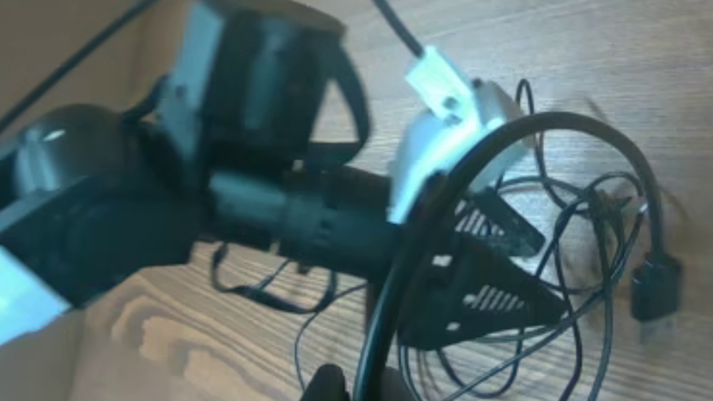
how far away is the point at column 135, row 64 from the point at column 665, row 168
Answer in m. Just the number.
0.855
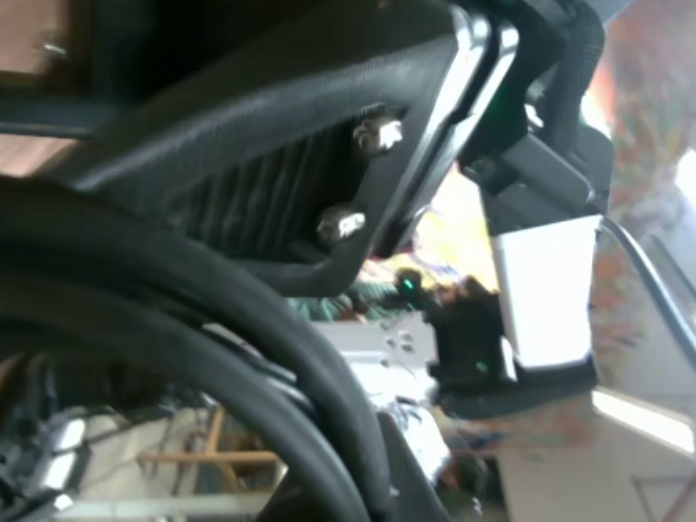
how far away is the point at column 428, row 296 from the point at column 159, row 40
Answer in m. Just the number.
0.359
